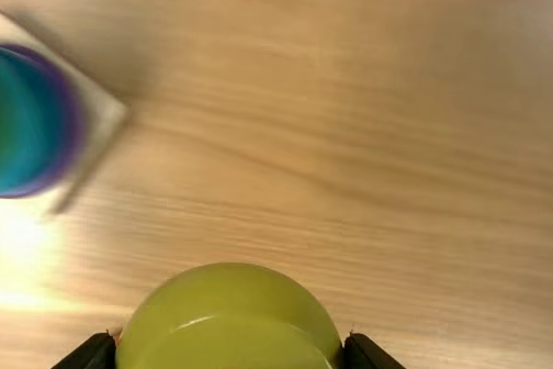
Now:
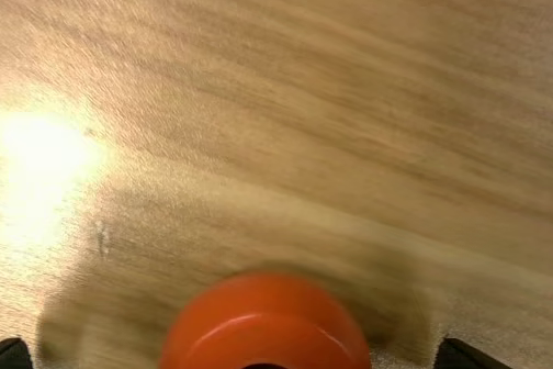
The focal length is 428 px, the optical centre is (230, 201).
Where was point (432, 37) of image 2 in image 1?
[156, 253]
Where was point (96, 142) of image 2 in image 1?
[50, 302]
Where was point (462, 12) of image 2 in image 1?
[164, 244]
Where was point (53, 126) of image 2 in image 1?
[34, 299]
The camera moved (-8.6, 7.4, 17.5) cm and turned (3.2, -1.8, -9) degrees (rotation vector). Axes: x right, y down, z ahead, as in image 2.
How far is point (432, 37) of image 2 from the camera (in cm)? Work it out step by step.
In image 1: (156, 253)
Lens distortion: small
Without the rotation = (156, 253) rotated by (-3.2, 1.8, 9) degrees = (160, 266)
Disparity in x = 160 - 432 = -272 px
Pixels from centre = 160 - 230 = -70 px
Depth = (focal length × move right - pixels from centre × move ahead) / disparity = (428 × (-8.6) - (-70) × 17.5) / (-272) = (-3680.8 - (-1225)) / (-272) = -2455.8 / (-272) = 9.0 cm
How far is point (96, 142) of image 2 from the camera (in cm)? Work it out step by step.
In image 1: (50, 302)
Lens distortion: small
Without the rotation = (50, 302) rotated by (-3.2, 1.8, 9) degrees = (48, 297)
Disparity in y = 297 - 142 = 155 px
Pixels from centre = 297 - 201 = 96 px
Depth = (focal length × move down - pixels from centre × move ahead) / disparity = (428 × 7.4 - 96 × 17.5) / 155 = (3167.2 - 1680) / 155 = 1487.2 / 155 = 9.6 cm
